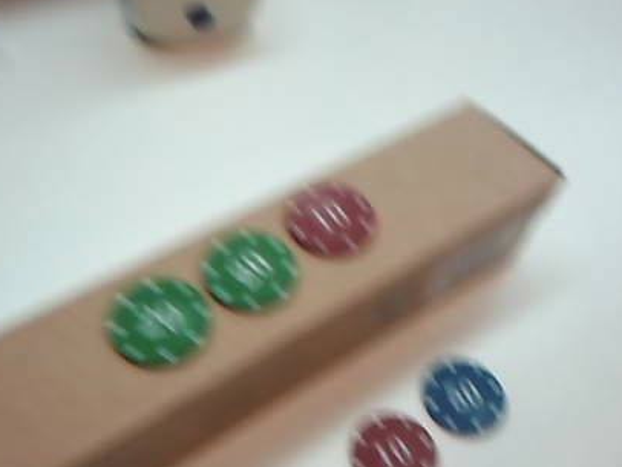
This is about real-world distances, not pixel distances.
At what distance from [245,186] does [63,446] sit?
7.81 inches

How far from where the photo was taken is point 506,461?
1.028ft

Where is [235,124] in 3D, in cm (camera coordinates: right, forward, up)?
(-4.6, 42.1, 6.6)

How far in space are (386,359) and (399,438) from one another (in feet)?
0.132

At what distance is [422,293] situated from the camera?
325 mm

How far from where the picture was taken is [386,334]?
340mm

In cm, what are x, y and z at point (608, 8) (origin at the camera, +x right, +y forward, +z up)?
(21.7, 53.6, 16.5)

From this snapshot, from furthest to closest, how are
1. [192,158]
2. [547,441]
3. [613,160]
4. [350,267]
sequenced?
[613,160], [192,158], [547,441], [350,267]

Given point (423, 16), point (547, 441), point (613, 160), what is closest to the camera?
point (547, 441)

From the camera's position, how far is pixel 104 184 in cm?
38.1

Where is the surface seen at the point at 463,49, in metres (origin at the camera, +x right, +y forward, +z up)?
(0.103, 0.488, 0.125)

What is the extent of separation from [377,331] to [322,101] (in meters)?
0.175

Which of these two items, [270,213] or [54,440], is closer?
[54,440]

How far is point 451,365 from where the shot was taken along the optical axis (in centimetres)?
33.8

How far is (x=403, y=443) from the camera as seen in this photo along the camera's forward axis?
0.311 m

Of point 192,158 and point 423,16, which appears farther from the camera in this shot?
point 423,16

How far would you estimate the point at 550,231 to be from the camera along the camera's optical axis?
39.8 centimetres

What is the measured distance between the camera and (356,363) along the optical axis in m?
0.333

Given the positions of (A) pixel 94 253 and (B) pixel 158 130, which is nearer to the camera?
(A) pixel 94 253

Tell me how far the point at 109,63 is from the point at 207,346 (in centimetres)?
25.6

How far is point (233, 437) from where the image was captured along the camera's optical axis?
0.302 meters

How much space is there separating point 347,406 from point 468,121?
0.150 meters

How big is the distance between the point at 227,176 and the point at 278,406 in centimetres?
14.2
